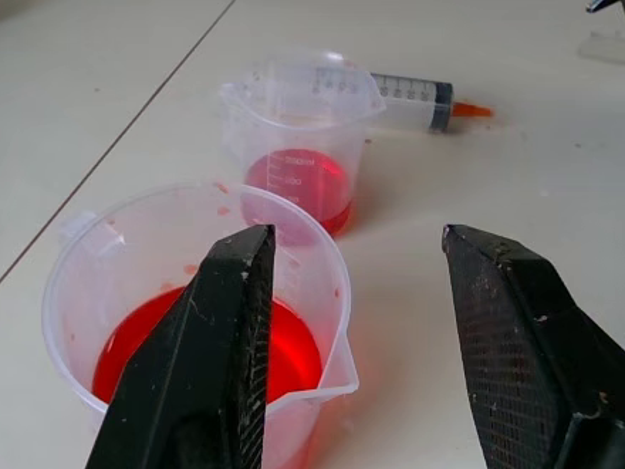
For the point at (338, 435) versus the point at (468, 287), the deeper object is the point at (338, 435).
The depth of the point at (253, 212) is twenty-two centimetres.
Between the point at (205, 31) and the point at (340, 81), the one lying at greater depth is the point at (205, 31).
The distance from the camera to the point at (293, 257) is twenty-two centimetres.
